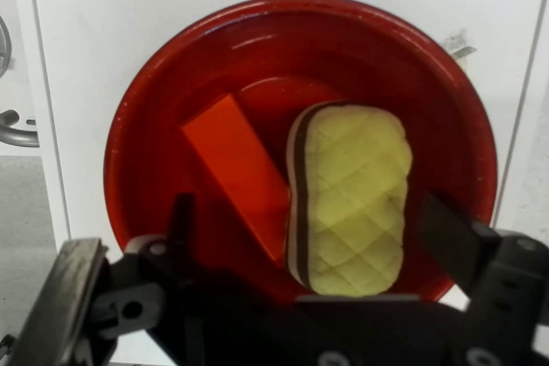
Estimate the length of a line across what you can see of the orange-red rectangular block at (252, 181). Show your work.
True span ≈ 2.8 cm
Endpoints: (228, 198), (275, 167)
Span in pixels = √((275 - 228)² + (198 - 167)²) = 56 px
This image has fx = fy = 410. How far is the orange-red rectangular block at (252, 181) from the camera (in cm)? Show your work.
Distance from the camera = focal length × true span / span in pixels = 410 × 2.8 / 56 = 20.5 cm
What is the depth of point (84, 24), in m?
0.209
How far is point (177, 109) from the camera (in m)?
0.197
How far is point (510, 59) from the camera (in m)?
0.192
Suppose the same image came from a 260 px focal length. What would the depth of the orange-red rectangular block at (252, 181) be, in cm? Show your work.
Distance from the camera = focal length × true span / span in pixels = 260 × 2.8 / 56 = 13.0 cm
